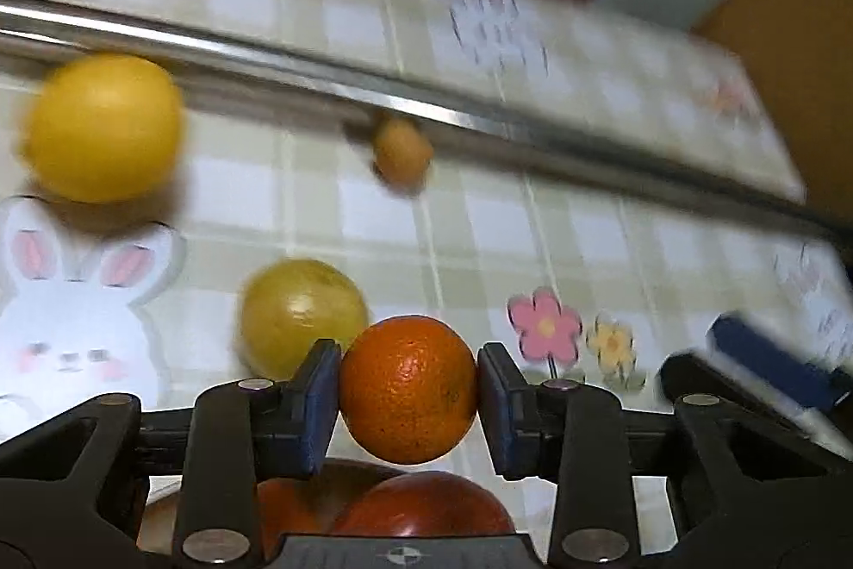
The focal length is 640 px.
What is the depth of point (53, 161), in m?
0.188
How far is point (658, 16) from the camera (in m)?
1.031
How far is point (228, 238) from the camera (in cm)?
23.3
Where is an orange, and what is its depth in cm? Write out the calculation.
Position in the image: (406, 372)
Opposite edges: (408, 316), (408, 464)
Span in the image = 464 − 316 = 148 px
True span ≈ 3.2 cm
Depth = focal length × true span / span in the image = 640 × 3.2 / 148 = 13.8 cm
